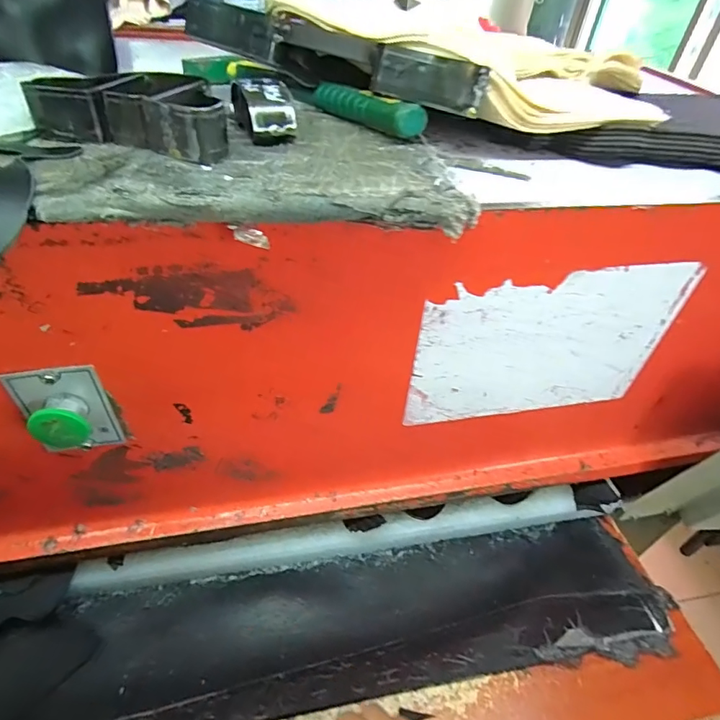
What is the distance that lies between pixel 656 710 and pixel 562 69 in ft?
2.06

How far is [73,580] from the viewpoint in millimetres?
466

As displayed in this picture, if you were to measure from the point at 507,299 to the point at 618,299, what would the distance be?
0.11 m

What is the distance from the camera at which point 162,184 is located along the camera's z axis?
0.27m

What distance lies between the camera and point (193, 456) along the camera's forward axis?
42.2cm

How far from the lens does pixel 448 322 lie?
0.38 meters

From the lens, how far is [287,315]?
340 mm

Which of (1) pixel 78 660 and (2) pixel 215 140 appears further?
(1) pixel 78 660

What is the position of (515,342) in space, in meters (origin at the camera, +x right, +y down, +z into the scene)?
(0.137, -0.015, 0.409)

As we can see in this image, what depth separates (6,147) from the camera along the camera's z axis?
11.54 inches

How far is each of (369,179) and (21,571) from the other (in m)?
0.48

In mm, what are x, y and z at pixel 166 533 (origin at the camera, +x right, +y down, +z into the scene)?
(-194, 174, 467)

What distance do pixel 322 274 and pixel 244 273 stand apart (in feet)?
0.17

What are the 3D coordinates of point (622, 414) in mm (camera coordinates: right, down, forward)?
(309, 64, 548)

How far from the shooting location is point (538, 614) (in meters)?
0.50

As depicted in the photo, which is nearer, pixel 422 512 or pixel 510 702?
pixel 510 702

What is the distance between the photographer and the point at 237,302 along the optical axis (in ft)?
1.06

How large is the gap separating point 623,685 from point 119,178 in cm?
61.6

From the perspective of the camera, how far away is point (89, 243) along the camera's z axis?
272mm

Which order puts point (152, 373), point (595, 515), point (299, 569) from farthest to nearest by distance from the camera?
1. point (595, 515)
2. point (299, 569)
3. point (152, 373)

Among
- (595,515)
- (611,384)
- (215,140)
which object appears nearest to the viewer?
(215,140)

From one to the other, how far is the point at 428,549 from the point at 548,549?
0.482 ft

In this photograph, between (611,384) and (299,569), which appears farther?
(299,569)
